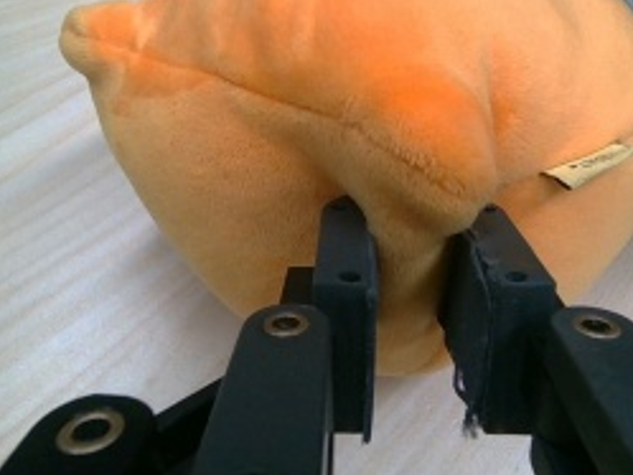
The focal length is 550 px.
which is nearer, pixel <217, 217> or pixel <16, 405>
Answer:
pixel <217, 217>
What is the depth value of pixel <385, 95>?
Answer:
3.3 in
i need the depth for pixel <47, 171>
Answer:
7.4 in
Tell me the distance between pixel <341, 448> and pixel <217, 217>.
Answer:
3.2 in
